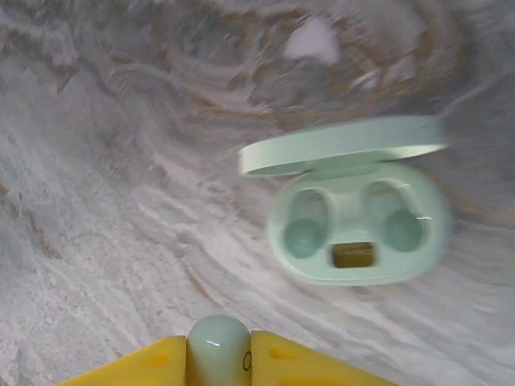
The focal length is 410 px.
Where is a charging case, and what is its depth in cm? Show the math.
Position in the image: (362, 220)
Edges: (267, 220), (438, 191)
Span in pixels = √((438 − 267)² + (220 − 191)²) = 173 px
Real span ≈ 5.7 cm
Distance = focal length × real span ÷ span in pixels = 410 × 5.7 ÷ 173 = 13.5 cm
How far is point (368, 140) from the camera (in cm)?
10.5
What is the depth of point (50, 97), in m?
0.22
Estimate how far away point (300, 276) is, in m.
0.15
